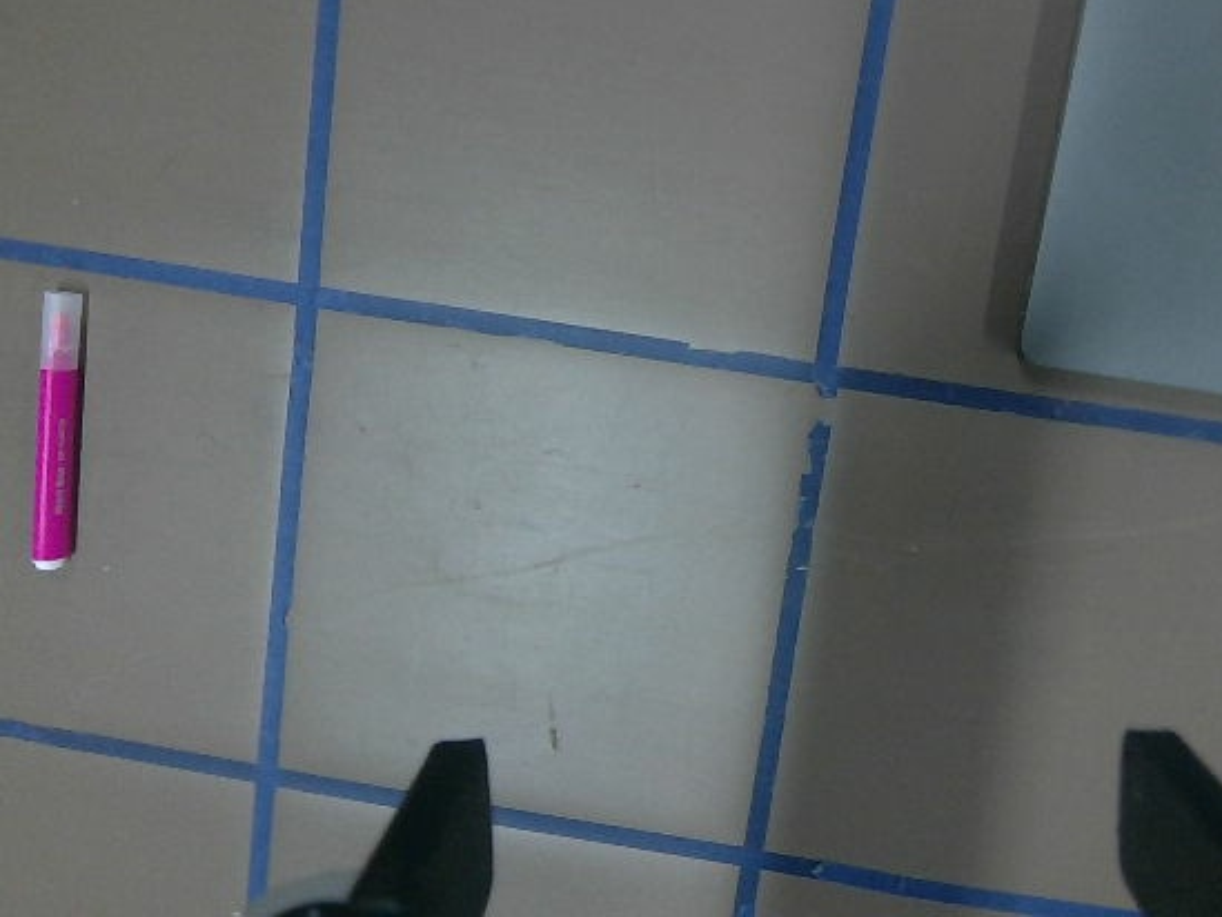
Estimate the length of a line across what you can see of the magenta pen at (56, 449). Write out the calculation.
True span ≈ 13.3 cm
Opposite edges: (51, 569), (64, 293)
Span in pixels = √((64 − 51)² + (569 − 293)²) = 276 px
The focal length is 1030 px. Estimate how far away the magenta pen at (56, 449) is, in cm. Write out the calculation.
Distance = focal length × true span ÷ span in pixels = 1030 × 13.3 ÷ 276 = 49.6 cm
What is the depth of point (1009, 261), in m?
0.458
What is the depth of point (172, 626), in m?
0.506
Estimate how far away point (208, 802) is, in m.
0.518
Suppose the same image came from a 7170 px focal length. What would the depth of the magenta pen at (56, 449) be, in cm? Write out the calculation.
Distance = focal length × true span ÷ span in pixels = 7170 × 13.3 ÷ 276 = 345.5 cm
